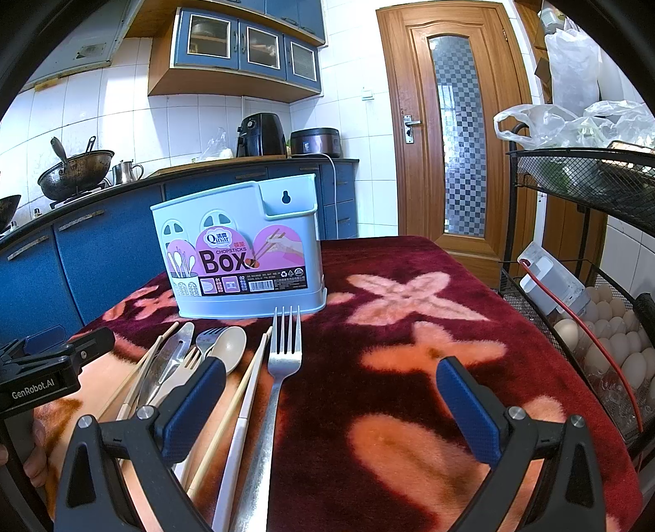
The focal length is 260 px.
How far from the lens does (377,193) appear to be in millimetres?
1598

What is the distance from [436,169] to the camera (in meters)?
1.31

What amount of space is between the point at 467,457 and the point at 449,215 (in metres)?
1.50

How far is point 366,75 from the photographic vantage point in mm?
1314

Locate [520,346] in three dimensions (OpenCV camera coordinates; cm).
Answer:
(15.6, 6.1, 15.5)

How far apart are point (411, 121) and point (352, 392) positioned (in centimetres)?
154.7

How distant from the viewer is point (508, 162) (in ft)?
3.52

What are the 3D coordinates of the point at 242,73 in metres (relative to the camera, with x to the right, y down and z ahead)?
(-0.434, -0.998, 0.985)

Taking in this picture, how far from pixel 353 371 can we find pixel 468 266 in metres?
1.50

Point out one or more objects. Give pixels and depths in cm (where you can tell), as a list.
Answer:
- black wire rack [599, 297]
- knife [171, 354]: 18.5 cm
- wooden door [454, 121]: 115.6 cm

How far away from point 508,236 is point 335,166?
3.888ft

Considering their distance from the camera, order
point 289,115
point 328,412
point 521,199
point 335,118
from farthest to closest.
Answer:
point 289,115, point 335,118, point 521,199, point 328,412

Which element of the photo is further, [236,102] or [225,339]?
[236,102]

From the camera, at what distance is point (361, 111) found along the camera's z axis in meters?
1.44

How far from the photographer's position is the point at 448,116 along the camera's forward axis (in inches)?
45.64

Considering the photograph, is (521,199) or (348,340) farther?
(521,199)

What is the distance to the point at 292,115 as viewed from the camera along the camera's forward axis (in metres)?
1.71

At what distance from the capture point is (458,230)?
4.527 ft
